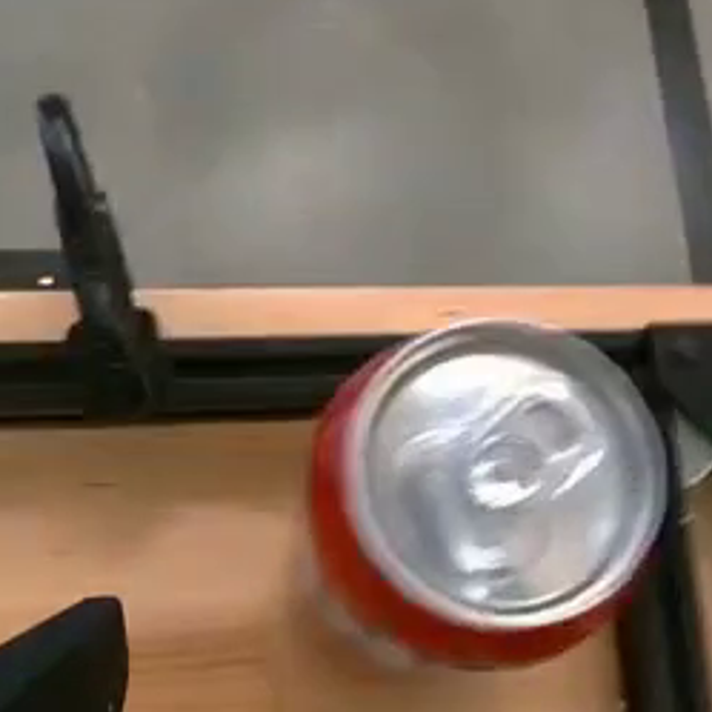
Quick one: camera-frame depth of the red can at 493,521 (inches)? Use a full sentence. In camera coordinates, the red can at 493,521 has a depth of 8.6in.
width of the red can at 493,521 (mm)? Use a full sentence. The real width of the red can at 493,521 is roughly 88mm.
